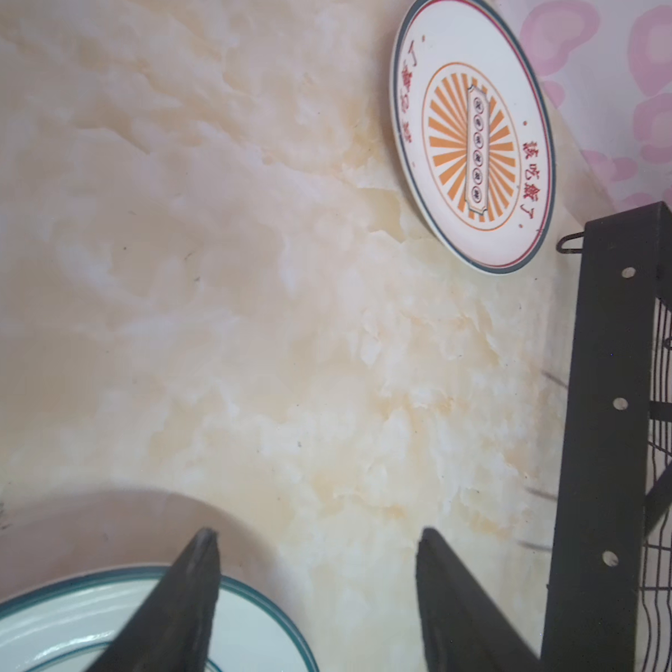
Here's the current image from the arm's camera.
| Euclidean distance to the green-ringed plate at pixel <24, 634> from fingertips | 0.10 m |
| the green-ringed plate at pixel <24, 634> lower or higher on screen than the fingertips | lower |
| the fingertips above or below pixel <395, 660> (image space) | above |
